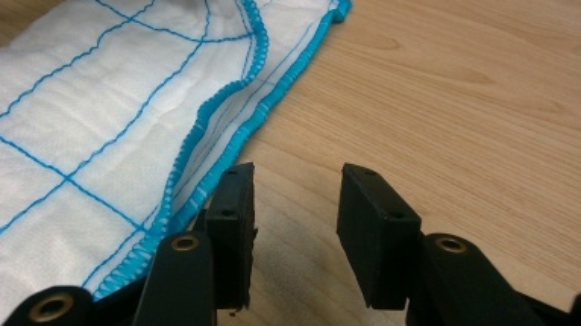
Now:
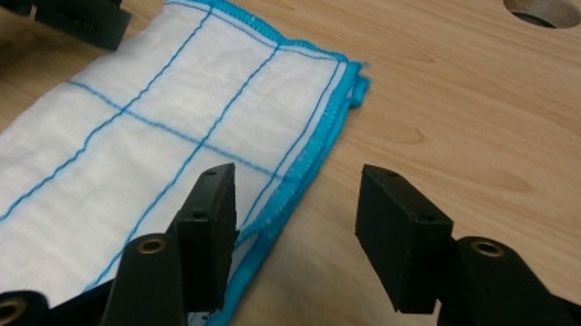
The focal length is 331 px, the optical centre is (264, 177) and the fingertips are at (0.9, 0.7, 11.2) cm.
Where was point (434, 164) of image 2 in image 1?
[408, 64]
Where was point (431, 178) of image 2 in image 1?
[405, 73]
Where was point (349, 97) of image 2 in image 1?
[334, 11]
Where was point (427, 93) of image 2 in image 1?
[403, 13]
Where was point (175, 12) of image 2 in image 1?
out of view
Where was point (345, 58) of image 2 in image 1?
out of view
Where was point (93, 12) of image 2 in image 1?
out of view
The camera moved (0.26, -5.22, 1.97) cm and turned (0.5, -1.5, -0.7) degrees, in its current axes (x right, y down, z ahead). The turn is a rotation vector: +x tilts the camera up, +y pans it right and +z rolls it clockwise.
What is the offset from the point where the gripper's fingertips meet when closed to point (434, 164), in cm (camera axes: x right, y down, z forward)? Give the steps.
Same point in image 1: (408, 64)
Lens distortion: small
With the camera's turn undone = (408, 64) rotated by (-0.5, 1.5, 0.7) degrees = (419, 68)
Shift in y = 68 - 164 = -96 px
Pixels from centre = 68 - 177 = -109 px
Depth = (focal length * move down - pixels from centre * move ahead) / shift = (331 * (-5.22) - (-109) * 1.97) / (-96) = (-1727.82 - (-214.73)) / (-96) = -1513.09 / (-96) = 15.8 cm
Right of the camera = (x - centre x) * depth / focal length = (434 - 264) * 15.8 / 331 = 8.1 cm
Down from the camera = (y - centre y) * depth / focal length = (164 - 177) * 15.8 / 331 = -0.6 cm
From the fingertips = (right, down, depth) - fingertips = (8.1, -0.6, 15.8) - (0.9, 0.7, 11.2) = (7.2, -1.3, 4.6) cm
Is that point where the fingertips would close? no
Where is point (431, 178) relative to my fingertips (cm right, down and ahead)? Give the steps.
Same point in image 1: (405, 73)
Lens distortion: small
With the camera's turn undone = (405, 73) rotated by (-0.5, 1.5, 0.7) degrees = (416, 77)
Shift in y = 77 - 178 = -101 px
Pixels from centre = 77 - 177 = -100 px
Depth = (focal length * move down - pixels from centre * move ahead) / shift = (331 * (-5.22) - (-100) * 1.97) / (-101) = (-1727.82 - (-197)) / (-101) = -1530.82 / (-101) = 15.2 cm
Right of the camera = (x - centre x) * depth / focal length = (431 - 264) * 15.2 / 331 = 7.7 cm
Down from the camera = (y - centre y) * depth / focal length = (178 - 177) * 15.2 / 331 = 0.0 cm
From the fingertips = (right, down, depth) - fingertips = (7.7, 0.0, 15.2) - (0.9, 0.7, 11.2) = (6.8, -0.7, 4.0) cm
Is that point where the fingertips would close? no
